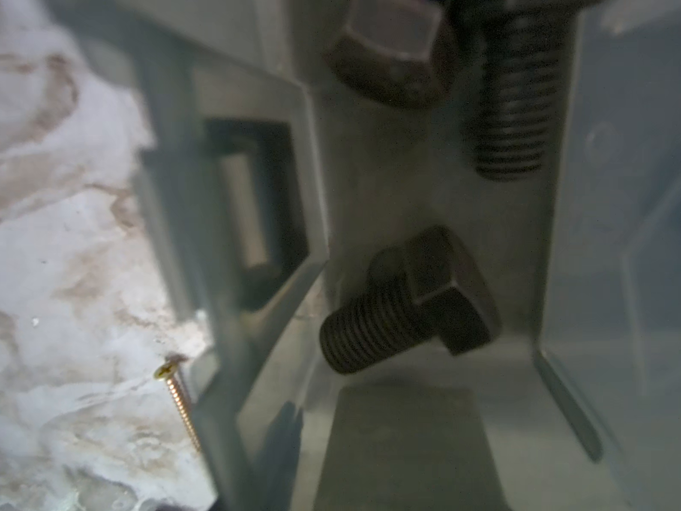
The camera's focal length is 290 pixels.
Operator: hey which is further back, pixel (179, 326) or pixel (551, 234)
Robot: Pixel (179, 326) sits farther back.
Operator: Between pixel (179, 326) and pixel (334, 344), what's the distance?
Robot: About 59 mm.
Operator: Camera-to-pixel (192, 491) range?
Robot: Close to 129 mm.
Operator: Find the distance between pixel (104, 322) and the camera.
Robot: It's about 105 mm away.
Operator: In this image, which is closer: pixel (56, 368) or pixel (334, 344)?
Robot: Should be pixel (334, 344).
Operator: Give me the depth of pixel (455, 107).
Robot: About 63 mm.
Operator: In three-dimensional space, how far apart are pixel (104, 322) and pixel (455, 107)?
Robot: ~126 mm
